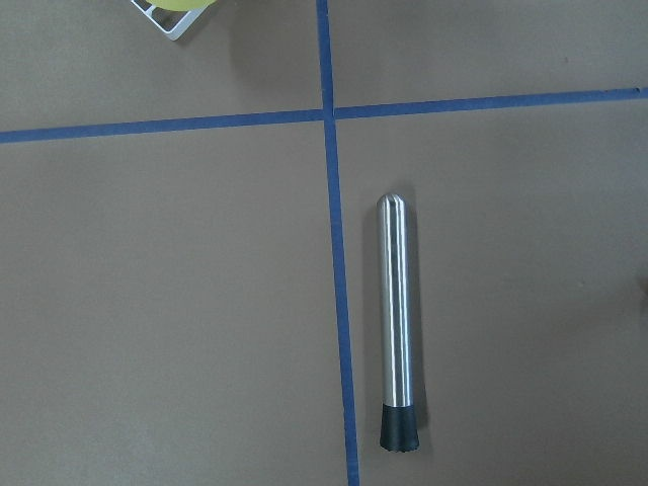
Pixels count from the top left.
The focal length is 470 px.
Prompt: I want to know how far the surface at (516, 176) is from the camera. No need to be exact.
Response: 402 mm

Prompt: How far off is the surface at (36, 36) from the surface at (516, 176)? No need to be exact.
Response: 431 mm

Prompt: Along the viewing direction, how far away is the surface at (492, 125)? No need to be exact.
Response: 402 mm

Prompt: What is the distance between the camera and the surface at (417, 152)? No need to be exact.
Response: 403 mm

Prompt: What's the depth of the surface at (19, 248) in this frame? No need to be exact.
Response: 408 mm

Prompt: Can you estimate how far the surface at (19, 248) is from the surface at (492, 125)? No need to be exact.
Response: 421 mm

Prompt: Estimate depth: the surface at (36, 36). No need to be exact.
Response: 406 mm

